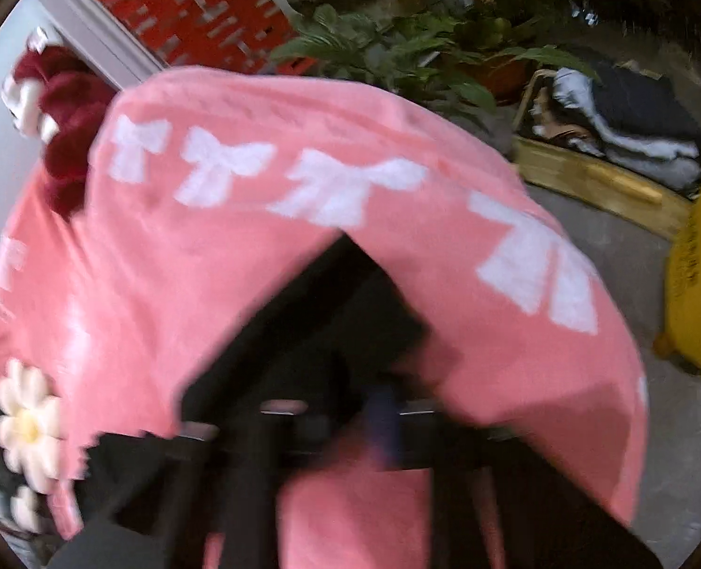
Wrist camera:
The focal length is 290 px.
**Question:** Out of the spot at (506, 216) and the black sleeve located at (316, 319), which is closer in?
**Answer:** the black sleeve located at (316, 319)

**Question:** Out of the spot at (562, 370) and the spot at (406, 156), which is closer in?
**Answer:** the spot at (562, 370)

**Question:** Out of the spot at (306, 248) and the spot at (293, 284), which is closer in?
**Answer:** the spot at (293, 284)

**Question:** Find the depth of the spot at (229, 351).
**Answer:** 10.5 centimeters

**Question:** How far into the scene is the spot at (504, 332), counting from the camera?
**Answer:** 11.5 centimeters

